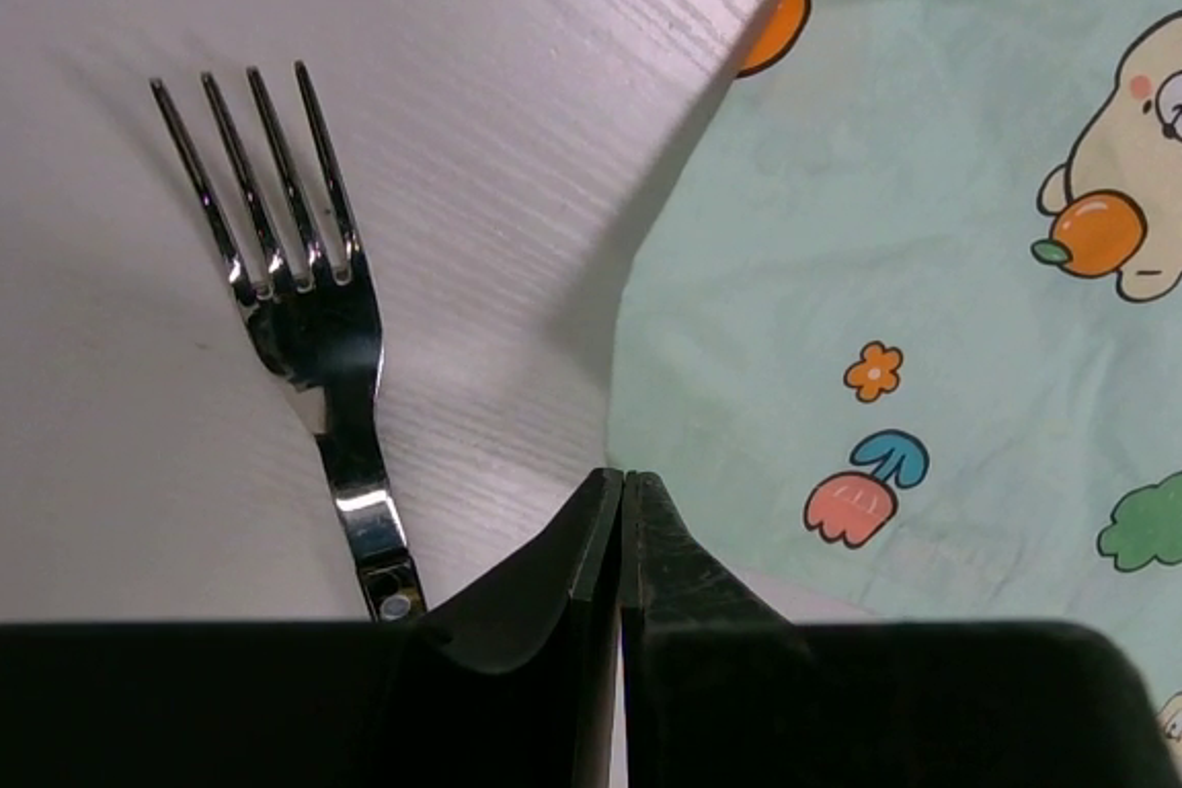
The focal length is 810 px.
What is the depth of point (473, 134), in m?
0.151
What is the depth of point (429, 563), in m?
0.188
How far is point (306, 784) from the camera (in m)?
0.030
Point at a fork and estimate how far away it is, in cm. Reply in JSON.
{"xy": [310, 314], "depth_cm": 15.3}
